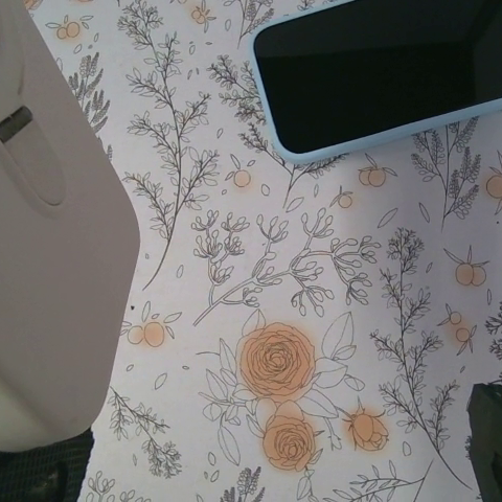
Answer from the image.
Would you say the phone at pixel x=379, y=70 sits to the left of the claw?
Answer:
No
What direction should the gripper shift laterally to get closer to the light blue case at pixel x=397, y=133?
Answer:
Right
